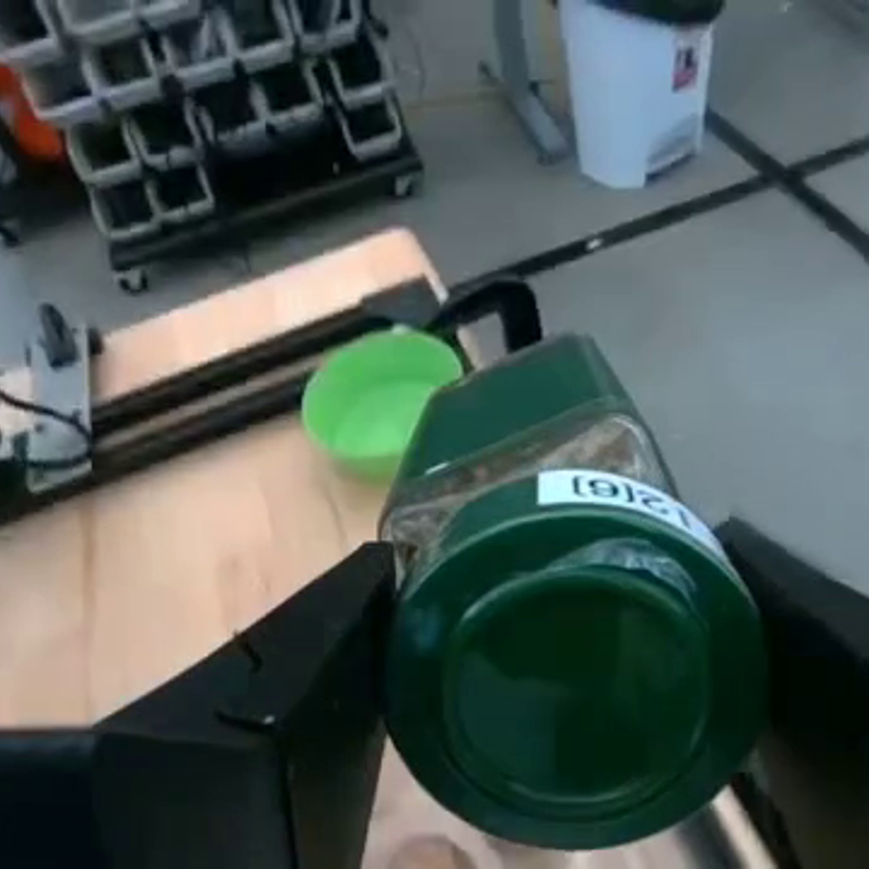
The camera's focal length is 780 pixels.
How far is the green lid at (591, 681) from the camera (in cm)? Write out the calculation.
Real size ≈ 4.2 cm
Endpoints: (393, 621), (754, 730)
Apparent size = √((754 − 393)² + (730 − 621)²) = 377 px
Distance = focal length × real size / apparent size = 780 × 4.2 / 377 = 8.7 cm
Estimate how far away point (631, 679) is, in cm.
8.4
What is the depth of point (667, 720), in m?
0.085
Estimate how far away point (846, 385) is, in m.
1.612
